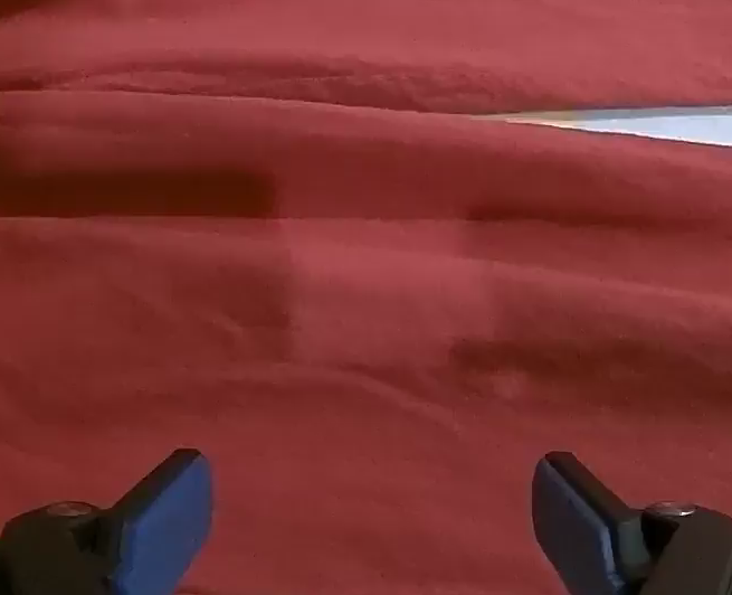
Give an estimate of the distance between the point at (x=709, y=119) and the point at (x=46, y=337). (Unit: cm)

They're about 25.2 cm apart.

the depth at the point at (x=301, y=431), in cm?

It's 23.6 cm away.

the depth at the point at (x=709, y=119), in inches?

11.9 in from the camera.

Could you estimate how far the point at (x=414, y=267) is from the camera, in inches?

About 10.1 in from the camera.

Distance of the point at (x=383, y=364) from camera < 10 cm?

No

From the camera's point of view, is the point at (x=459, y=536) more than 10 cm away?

Yes

